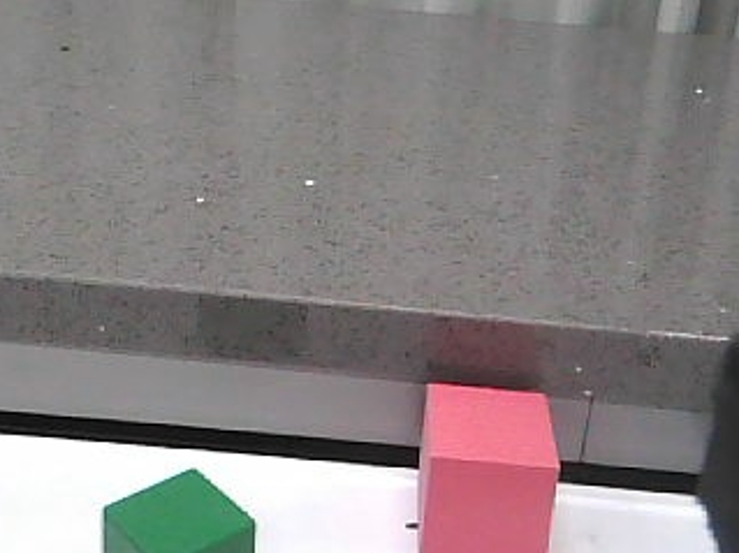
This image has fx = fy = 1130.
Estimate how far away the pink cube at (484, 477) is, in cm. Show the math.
Physical size ≈ 6.2 cm
Edge pixels: (419, 471), (555, 484)
Apparent size = √((555 - 419)² + (484 - 471)²) = 137 px
Distance from the camera = focal length × physical size / apparent size = 1130 × 6.2 / 137 = 51.1 cm
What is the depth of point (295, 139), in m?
0.788
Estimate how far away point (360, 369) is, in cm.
58.9
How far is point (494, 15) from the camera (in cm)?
118.5
